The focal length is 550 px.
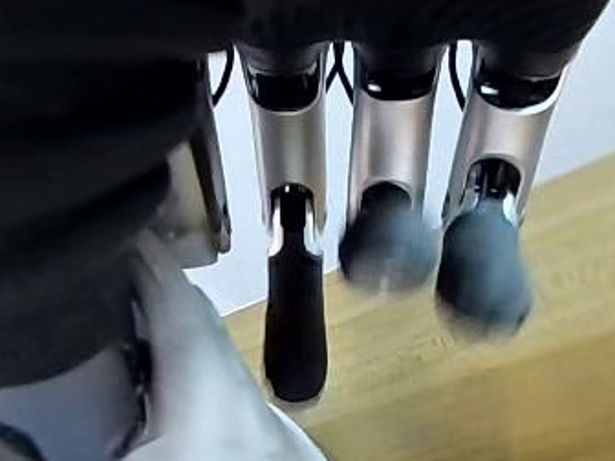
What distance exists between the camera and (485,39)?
79 mm

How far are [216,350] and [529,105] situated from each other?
7.3 centimetres

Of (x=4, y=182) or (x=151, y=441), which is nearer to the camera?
(x=4, y=182)

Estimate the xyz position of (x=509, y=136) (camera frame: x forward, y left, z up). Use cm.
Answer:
(10.9, -4.0, 1.9)

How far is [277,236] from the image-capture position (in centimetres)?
11.6

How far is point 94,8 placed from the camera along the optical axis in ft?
0.135

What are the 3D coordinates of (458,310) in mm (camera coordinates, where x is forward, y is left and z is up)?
(102, -29, -15)

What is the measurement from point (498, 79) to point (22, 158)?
0.271 feet

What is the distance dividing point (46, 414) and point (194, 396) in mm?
21

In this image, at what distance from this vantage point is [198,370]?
0.086m

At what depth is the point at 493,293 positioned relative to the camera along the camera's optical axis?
0.099m

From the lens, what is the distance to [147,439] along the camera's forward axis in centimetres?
8.2

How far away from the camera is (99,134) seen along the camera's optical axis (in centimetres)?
4.9

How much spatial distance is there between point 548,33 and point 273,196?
6.4 centimetres

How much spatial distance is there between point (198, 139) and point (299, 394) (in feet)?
0.163

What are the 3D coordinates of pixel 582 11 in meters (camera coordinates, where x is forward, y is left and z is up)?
(0.075, -0.038, 0.030)

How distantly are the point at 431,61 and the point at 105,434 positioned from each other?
8.5cm

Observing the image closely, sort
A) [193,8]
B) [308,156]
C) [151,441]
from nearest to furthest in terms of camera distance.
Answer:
[193,8] → [151,441] → [308,156]

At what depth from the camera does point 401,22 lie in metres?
0.071

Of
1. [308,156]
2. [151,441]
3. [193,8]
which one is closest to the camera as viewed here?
[193,8]

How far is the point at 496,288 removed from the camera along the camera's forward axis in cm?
9.9
